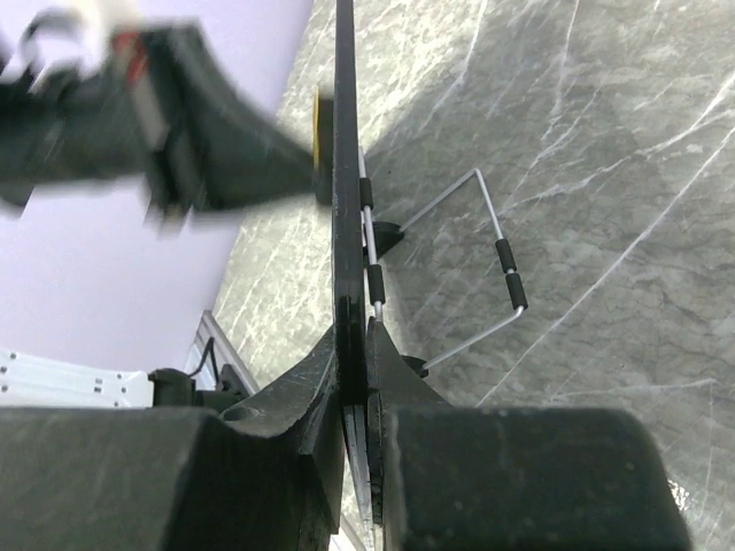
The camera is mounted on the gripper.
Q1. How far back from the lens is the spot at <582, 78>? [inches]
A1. 13.1 inches.

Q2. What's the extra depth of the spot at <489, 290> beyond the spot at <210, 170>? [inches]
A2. 4.4 inches.

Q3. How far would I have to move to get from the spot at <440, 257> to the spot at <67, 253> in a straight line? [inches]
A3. 25.6 inches.

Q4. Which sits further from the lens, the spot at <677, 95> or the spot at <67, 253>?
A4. The spot at <67, 253>.

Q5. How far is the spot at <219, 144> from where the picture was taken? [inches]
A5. 9.5 inches.

